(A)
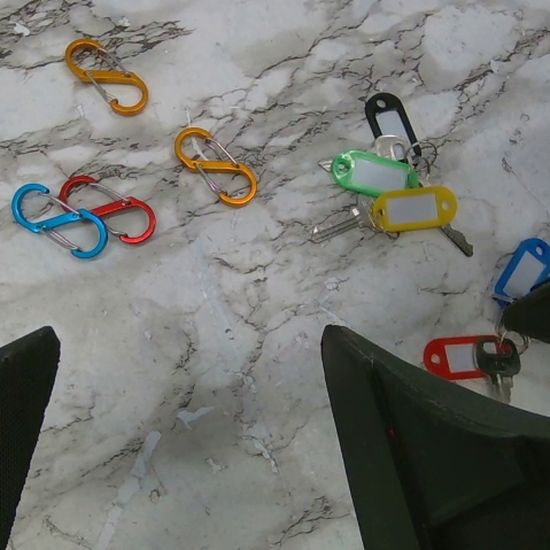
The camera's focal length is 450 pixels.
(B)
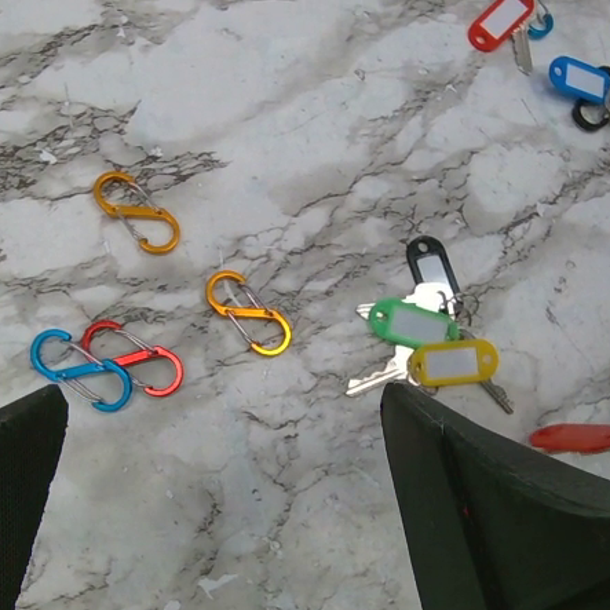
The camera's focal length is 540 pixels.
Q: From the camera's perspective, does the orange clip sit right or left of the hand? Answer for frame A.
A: left
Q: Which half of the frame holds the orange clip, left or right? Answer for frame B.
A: left
